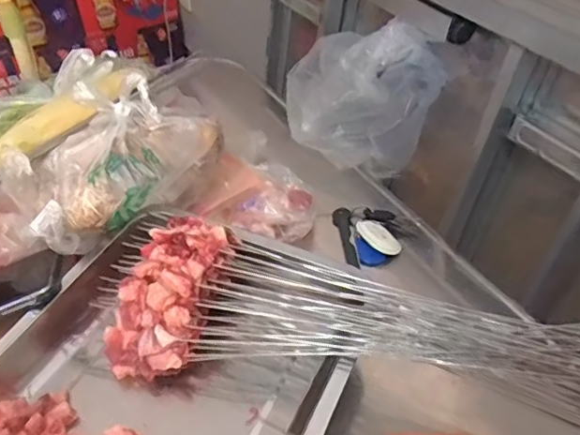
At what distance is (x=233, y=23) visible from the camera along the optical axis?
139.8 centimetres

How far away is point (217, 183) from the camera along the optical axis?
1.952ft

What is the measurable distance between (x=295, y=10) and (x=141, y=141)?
470 mm

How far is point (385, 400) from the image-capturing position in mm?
538

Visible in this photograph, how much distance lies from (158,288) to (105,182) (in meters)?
0.115

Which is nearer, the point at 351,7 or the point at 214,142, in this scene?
the point at 214,142

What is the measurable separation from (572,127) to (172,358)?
48.0cm

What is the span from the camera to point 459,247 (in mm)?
698

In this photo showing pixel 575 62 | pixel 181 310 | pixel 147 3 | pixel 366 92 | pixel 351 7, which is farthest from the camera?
pixel 147 3

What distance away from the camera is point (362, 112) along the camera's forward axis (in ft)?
1.989

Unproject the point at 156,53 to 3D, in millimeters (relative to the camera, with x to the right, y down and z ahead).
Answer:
(-413, -507, 1618)

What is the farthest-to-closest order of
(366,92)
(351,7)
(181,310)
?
(351,7)
(366,92)
(181,310)

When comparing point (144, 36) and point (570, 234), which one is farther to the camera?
point (144, 36)

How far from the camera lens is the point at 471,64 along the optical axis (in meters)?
0.692

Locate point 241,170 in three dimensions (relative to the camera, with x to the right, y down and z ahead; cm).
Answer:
(-5.6, -5.4, 60.0)

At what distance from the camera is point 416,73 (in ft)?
2.004

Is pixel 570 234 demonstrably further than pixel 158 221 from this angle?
Yes

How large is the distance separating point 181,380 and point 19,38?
104.1 cm

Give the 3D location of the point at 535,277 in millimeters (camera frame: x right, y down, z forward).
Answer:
(288, 71, 647)

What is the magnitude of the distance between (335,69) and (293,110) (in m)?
0.111

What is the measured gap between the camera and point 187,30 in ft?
5.177

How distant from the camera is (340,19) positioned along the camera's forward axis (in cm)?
77.7

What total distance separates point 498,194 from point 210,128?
1.176 ft
